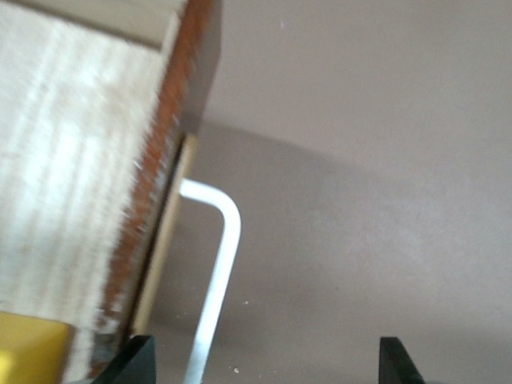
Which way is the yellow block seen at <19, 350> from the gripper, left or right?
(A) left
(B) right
(A)

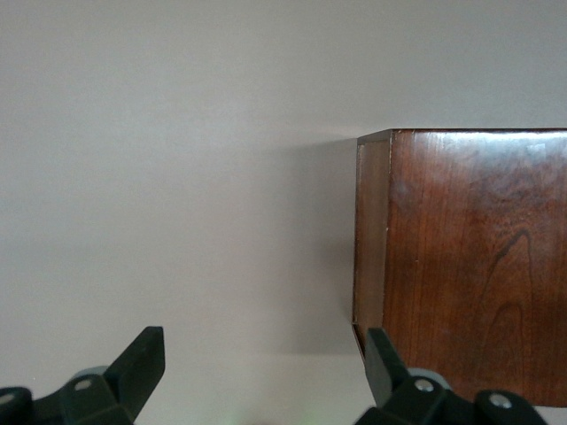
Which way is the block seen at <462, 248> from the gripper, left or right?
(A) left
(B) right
(B)

